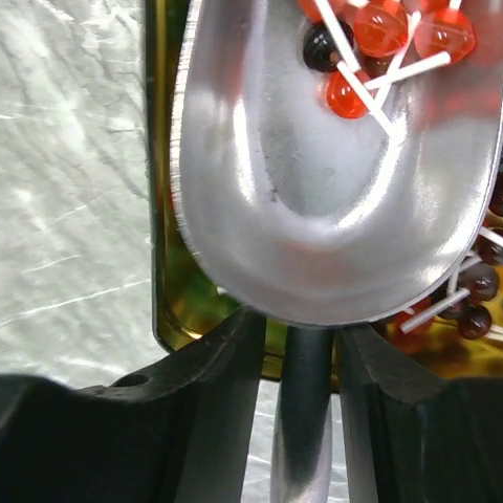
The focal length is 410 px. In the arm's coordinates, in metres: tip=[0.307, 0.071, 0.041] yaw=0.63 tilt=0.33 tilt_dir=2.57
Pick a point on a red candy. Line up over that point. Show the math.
Red candy: pixel (381, 25)
Going straight down, the gripper lands at: (297, 300)
Gap right in the image ≈ 0.023 m
Gap up in the image ≈ 0.087 m
Image right, in the arm's axes = (cos(yaw), sin(yaw)) = (cos(0.63), sin(0.63)) = (0.808, 0.589)
Image up, in the arm's axes = (-sin(yaw), cos(yaw)) = (-0.589, 0.808)
Move = gap right × image right + gap up × image up = 0.023 × (0.808, 0.589) + 0.087 × (-0.589, 0.808) = (-0.033, 0.084) m
Target = tip + move = (0.307, 0.071) + (-0.033, 0.084) = (0.274, 0.155) m
Length of the move = √((-0.033)² + 0.084²) = 0.090 m
Lined up already (within 0.02 m)? 0.090 ≥ 0.02, so no
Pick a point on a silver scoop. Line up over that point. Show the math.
Silver scoop: pixel (328, 222)
Going straight down, the gripper lands at: (297, 300)
Gap right in the image ≈ 0.011 m
Gap up in the image ≈ 0.034 m
Image right, in the arm's axes = (cos(yaw), sin(yaw)) = (cos(0.63), sin(0.63)) = (0.808, 0.589)
Image up, in the arm's axes = (-sin(yaw), cos(yaw)) = (-0.589, 0.808)
Move = gap right × image right + gap up × image up = 0.011 × (0.808, 0.589) + 0.034 × (-0.589, 0.808) = (-0.011, 0.034) m
Target = tip + move = (0.307, 0.071) + (-0.011, 0.034) = (0.296, 0.105) m
Length of the move = √((-0.011)² + 0.034²) = 0.036 m
Lined up already (within 0.02 m)? 0.036 ≥ 0.02, so no
